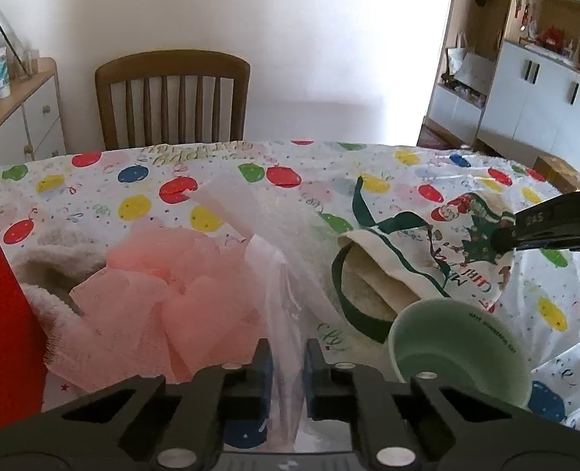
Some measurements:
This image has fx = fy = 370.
Question: distance from camera to the green cup @ (456, 356)?
Answer: Approximately 20.5 cm

Question: Depth to the Christmas-print cloth bag @ (436, 251), please.
Answer: Approximately 29.1 cm

Question: How far off is the surface at (511, 131) from whoever took this picture?
Answer: Approximately 205.0 cm

Question: How distant is the surface at (511, 131) from the Christmas-print cloth bag @ (436, 251)?
Answer: Approximately 230.0 cm

Question: which is deeper the wooden chair @ (173, 65) or the cluttered sideboard @ (17, 126)
Answer: The wooden chair

Question: Which is farther away in this picture, the surface at (58, 226) or the surface at (154, 134)?
Answer: The surface at (154, 134)

